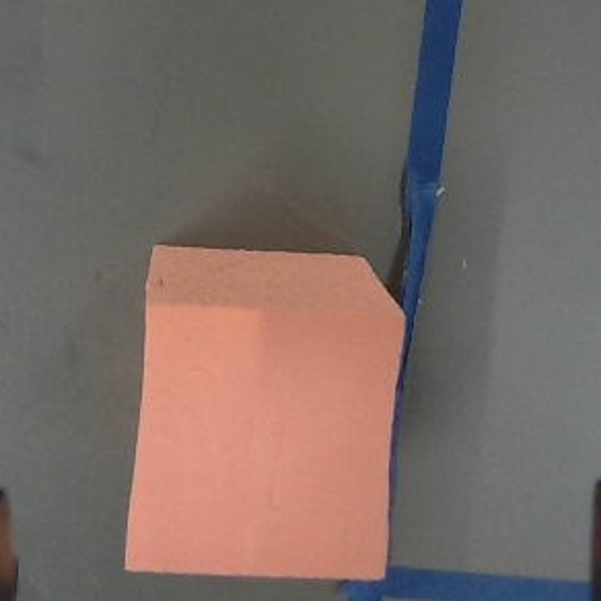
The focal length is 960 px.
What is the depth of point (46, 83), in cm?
25.7
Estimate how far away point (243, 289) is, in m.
0.224
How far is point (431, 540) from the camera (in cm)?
27.9
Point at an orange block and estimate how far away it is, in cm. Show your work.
Position in the image: (272, 346)
Endpoints: (142, 406), (389, 424)
Size in pixels = √((389 - 142)² + (424 - 406)²) = 248 px
Physical size ≈ 5.4 cm
Distance = focal length · physical size / size in pixels = 960 · 5.4 / 248 = 20.9 cm
